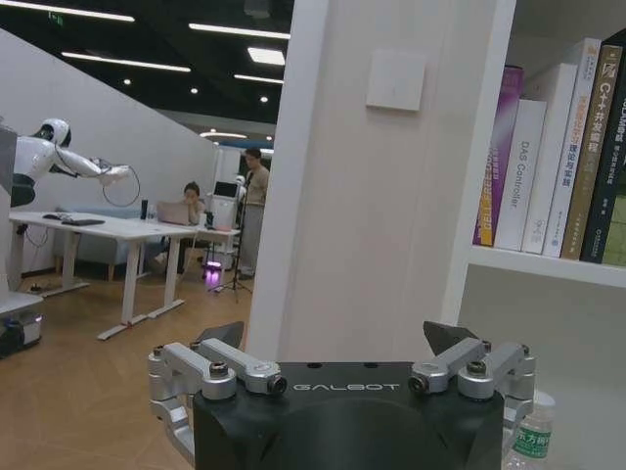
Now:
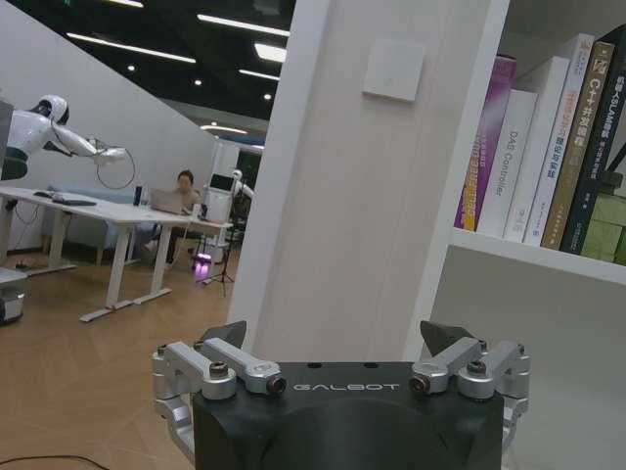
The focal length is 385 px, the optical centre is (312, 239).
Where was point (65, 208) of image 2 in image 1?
[74, 228]
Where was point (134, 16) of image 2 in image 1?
[125, 29]
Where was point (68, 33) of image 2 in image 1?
[62, 53]
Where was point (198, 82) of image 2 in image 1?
[194, 91]
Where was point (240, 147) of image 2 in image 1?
[240, 152]
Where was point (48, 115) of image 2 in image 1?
[51, 138]
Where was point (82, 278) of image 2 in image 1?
[96, 296]
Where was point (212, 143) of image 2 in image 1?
[213, 150]
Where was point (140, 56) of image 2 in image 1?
[134, 69]
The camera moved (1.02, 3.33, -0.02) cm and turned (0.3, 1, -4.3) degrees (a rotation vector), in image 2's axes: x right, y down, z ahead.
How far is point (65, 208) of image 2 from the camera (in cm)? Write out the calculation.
Match in image 1: (74, 228)
Lens distortion: small
With the camera's turn undone = (74, 228) rotated by (-0.3, -1, 4.3) degrees = (66, 212)
Shift in y = 212 - 208 = 4 px, too small to triangulate
Estimated depth ~ 264.2 cm
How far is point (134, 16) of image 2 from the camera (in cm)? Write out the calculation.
Match in image 1: (125, 29)
Lens distortion: small
With the camera's turn undone = (125, 29) rotated by (-0.3, -1, 4.3) degrees = (134, 16)
Shift in x = 134 - 134 = 0 px, too small to triangulate
Estimated depth ~ 615.7 cm
